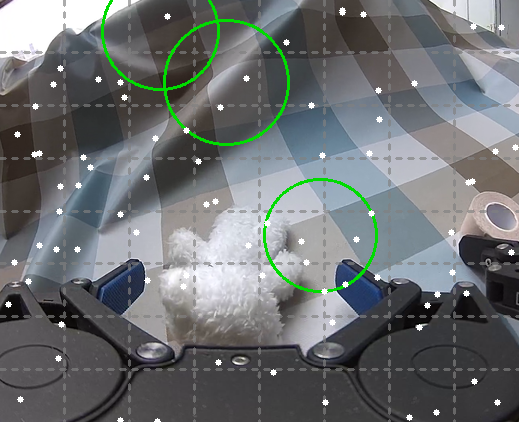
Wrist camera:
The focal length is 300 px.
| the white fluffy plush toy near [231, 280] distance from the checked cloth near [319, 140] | 18.6 cm |
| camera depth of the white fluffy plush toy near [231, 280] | 13.1 cm |
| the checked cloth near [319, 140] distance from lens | 27.3 cm |
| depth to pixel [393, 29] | 32.5 cm |
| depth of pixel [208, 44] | 30.8 cm |
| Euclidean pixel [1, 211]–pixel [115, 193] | 18.2 cm |
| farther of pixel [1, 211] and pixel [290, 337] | pixel [1, 211] |
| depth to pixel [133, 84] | 30.0 cm |
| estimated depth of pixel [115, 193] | 25.4 cm |
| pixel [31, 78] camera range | 25.7 cm |
